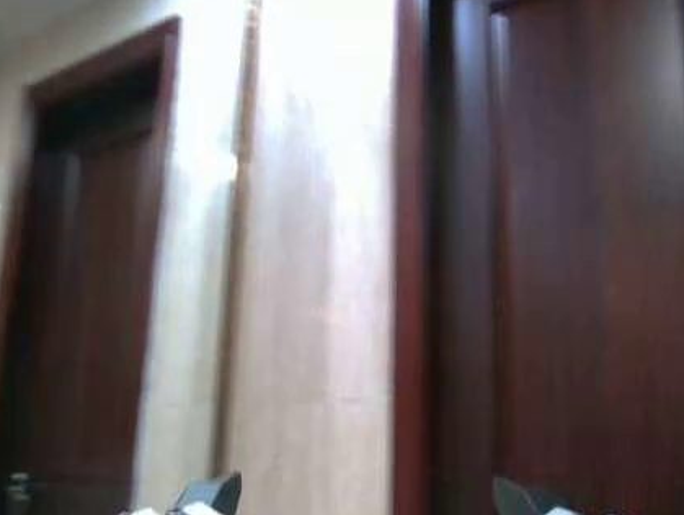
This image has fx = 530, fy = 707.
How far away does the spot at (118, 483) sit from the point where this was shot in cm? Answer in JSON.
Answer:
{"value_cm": 133}
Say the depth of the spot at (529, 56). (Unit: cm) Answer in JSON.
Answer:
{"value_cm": 123}
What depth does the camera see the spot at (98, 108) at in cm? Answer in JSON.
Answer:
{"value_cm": 175}
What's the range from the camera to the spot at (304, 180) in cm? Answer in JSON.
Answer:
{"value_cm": 132}
